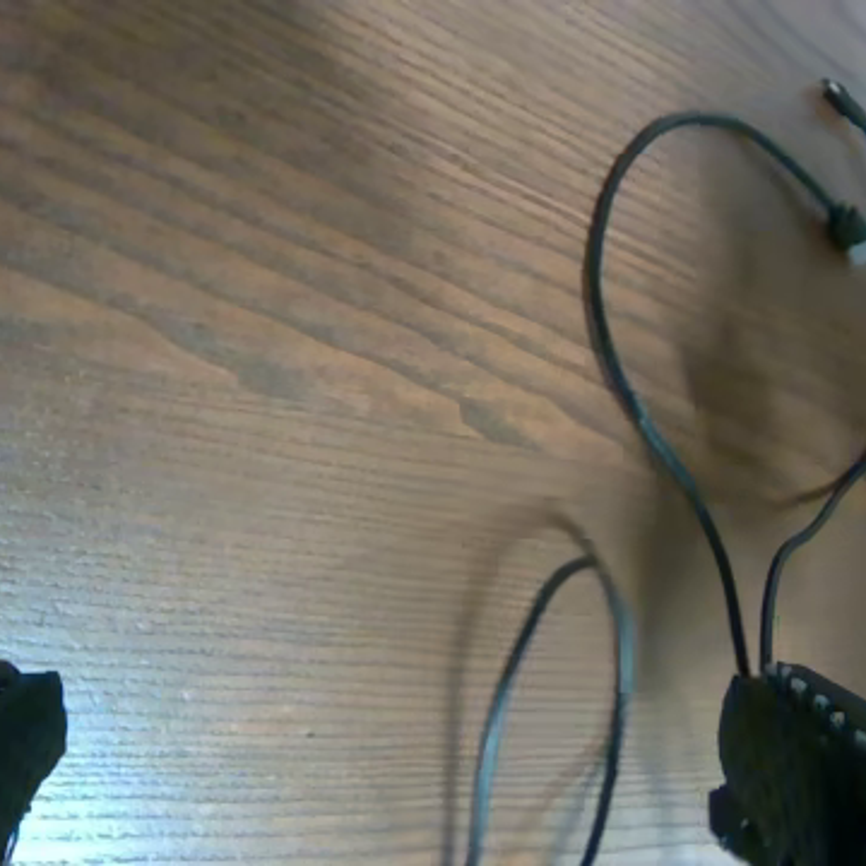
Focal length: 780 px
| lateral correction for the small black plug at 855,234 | Right. |
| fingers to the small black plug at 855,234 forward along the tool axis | 310 millimeters. |
